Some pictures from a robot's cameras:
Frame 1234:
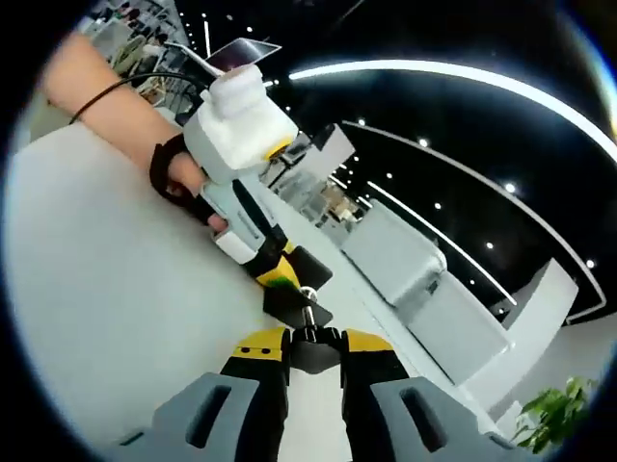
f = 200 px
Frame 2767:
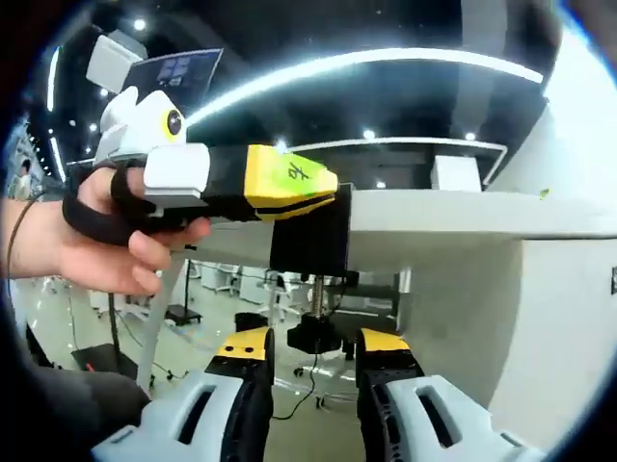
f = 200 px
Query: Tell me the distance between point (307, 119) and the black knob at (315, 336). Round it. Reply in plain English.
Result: Straight line: 327 cm.
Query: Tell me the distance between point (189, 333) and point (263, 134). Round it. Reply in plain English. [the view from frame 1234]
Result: Best guess: 13 cm.
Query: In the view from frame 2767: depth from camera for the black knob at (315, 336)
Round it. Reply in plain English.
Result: Around 12 cm.
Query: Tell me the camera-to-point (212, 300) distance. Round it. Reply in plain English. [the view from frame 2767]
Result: Somewhere near 244 cm.
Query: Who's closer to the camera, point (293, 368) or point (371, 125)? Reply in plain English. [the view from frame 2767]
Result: Point (293, 368) is nearer the lens.
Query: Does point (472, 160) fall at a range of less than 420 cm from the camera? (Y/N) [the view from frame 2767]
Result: Y.
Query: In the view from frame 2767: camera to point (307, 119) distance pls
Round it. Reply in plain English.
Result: It's 283 cm away.
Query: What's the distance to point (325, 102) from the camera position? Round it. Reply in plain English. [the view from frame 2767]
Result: The camera is 245 cm from point (325, 102).
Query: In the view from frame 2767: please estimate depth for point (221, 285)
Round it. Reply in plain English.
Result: 310 cm or so.
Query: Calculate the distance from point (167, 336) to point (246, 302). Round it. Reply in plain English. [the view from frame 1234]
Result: It comes to 8 cm.
